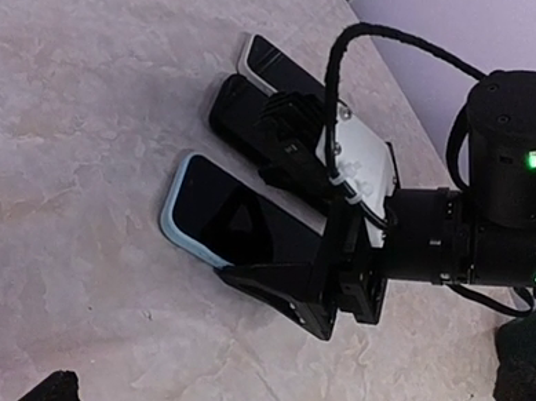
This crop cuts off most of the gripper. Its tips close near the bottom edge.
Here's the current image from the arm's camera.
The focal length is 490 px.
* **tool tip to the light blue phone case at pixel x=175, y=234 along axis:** 18.5 centimeters
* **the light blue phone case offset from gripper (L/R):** 6.7 centimeters left
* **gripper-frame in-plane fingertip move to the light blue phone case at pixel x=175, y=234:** 6.7 centimeters left, 8.6 centimeters down
